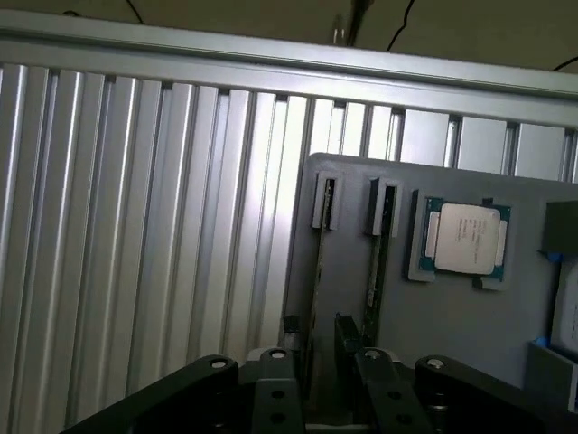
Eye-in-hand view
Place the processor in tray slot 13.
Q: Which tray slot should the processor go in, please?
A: The processor should go in tray slot 13.
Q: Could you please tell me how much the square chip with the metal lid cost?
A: I'm sorry, but I can't tell the chip's price from a photo.
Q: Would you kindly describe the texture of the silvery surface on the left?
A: It has long, parallel raised ribs with grooves between them.
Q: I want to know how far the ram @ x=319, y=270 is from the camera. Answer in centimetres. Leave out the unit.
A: 22.5
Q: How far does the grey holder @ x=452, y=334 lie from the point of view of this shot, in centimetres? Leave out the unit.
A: 23.4
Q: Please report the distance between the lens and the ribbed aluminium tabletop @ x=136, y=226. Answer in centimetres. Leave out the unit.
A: 24.6
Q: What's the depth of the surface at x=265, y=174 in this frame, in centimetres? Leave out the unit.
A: 24.6
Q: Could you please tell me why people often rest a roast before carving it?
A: Resting lets the juices settle, so less runs out when the meat is carved.
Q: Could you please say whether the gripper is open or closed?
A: The gripper looks open, as there is a gap between its two dark fingers.
